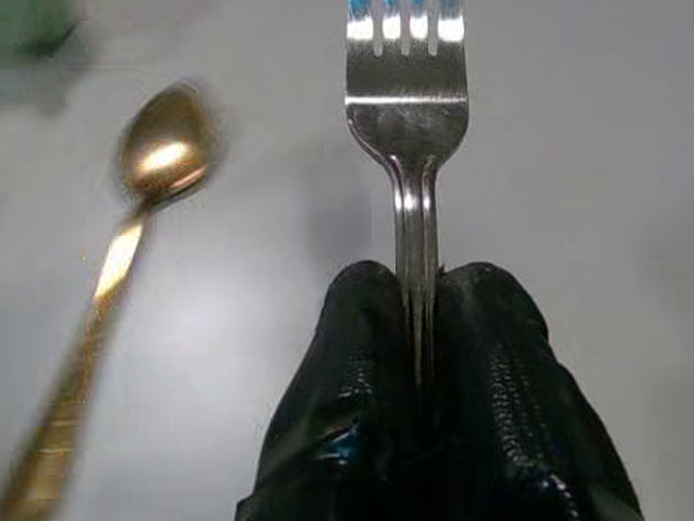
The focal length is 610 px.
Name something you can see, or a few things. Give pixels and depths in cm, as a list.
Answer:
- fork [405, 102]: 11.2 cm

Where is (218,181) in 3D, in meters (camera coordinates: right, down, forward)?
(-0.053, -0.033, 0.252)

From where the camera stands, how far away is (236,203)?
244 millimetres

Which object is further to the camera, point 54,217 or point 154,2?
point 154,2

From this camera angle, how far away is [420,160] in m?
0.110

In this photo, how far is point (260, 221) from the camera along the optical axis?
0.238m

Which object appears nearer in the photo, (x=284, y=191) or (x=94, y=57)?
(x=284, y=191)

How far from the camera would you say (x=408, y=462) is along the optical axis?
2.67 inches

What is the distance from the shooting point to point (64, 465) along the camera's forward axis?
181 mm

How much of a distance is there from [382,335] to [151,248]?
0.173 m

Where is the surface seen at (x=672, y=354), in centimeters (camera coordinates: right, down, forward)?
(10.8, 3.1, 19.8)

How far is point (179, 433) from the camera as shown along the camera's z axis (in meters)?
0.185

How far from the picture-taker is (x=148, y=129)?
0.253m

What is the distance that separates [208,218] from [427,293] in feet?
0.517

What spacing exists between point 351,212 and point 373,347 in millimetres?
169

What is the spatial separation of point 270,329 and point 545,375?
0.147m

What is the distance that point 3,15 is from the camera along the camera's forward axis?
11.91 inches

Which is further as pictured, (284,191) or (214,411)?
(284,191)
